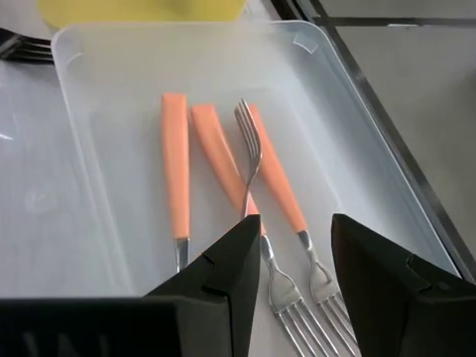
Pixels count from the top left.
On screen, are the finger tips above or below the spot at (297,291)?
above
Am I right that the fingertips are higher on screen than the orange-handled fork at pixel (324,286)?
yes
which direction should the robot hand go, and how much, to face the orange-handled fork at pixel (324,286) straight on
right: 1.1 inches; down: 4.0 inches
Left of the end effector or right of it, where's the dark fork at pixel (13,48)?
left
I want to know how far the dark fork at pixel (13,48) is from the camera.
8.8 inches
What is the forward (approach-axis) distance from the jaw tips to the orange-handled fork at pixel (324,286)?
3.8 inches
